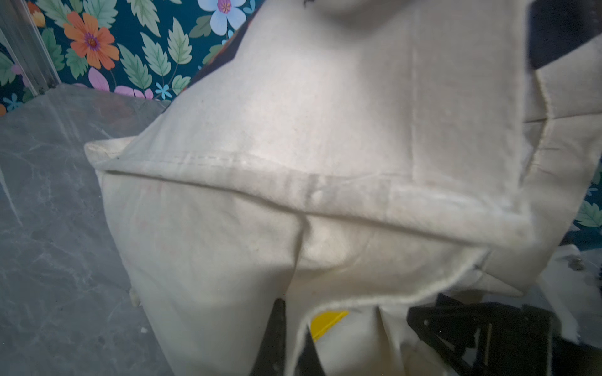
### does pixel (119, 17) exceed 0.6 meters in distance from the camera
No

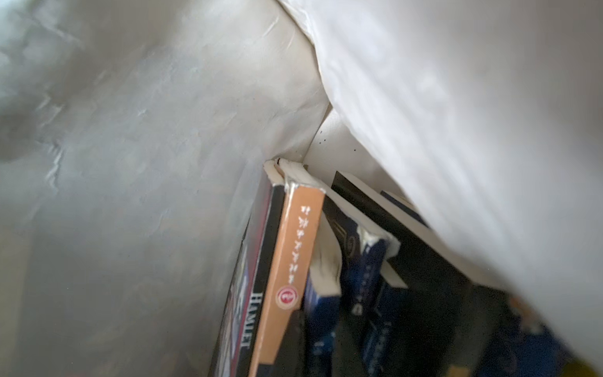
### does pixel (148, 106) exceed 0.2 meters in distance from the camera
No

